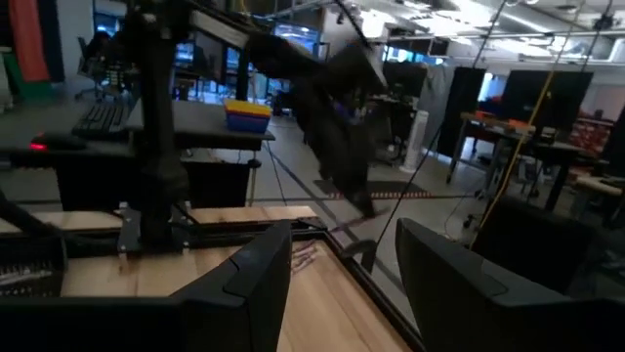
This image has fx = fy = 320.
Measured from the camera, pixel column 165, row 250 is 0.605 m away.
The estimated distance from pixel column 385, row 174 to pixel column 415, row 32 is 2.369 m.
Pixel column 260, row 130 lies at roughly 1.063 m from the camera.
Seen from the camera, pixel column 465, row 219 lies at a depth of 3.206 m.
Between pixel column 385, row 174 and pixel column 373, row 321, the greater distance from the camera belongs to pixel column 385, row 174.
